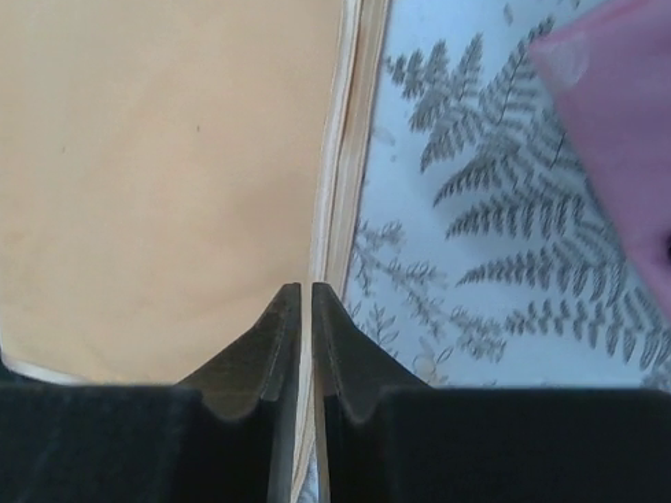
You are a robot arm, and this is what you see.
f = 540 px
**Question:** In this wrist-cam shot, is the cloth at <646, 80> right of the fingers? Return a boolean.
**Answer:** True

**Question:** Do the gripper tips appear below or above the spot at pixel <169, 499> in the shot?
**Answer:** The gripper tips appear above the spot at pixel <169, 499> in the shot.

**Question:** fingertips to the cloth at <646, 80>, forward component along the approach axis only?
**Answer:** 3.7 centimetres in the pointing direction.

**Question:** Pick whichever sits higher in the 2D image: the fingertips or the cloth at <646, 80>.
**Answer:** In the 2D image, the cloth at <646, 80> appears higher than the fingertips.

